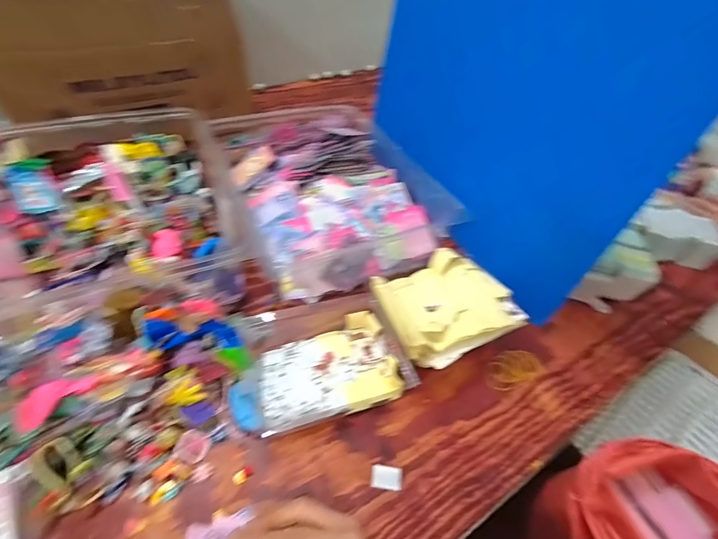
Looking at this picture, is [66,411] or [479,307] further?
[479,307]

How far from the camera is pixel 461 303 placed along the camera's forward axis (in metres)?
0.546

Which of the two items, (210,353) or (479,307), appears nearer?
(210,353)

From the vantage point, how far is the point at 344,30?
103.8 cm

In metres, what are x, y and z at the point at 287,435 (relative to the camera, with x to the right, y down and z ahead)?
(-0.090, 0.209, 0.466)

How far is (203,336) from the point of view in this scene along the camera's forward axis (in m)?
0.483

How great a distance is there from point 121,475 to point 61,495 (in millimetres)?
53

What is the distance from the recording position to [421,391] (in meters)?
0.518

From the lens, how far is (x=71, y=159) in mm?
588

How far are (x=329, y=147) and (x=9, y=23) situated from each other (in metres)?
0.596

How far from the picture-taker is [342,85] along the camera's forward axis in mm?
1267

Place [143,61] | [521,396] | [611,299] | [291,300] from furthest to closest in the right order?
1. [143,61]
2. [611,299]
3. [291,300]
4. [521,396]

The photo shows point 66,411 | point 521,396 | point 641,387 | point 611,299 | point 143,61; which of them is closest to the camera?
point 66,411

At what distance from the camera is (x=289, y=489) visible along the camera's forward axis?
0.424m

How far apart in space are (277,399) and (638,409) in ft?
2.280

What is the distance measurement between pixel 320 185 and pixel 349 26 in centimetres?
62.8

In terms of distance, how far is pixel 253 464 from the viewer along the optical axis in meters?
0.442

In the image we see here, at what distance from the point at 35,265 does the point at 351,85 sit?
104.9cm

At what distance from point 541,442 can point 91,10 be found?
112.1cm

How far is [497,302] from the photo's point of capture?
0.552 meters

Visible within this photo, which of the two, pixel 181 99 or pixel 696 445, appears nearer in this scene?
pixel 696 445

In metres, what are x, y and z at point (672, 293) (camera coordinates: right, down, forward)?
(0.593, 0.045, 0.700)

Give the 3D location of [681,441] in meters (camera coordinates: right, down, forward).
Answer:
(0.590, 0.315, 0.677)
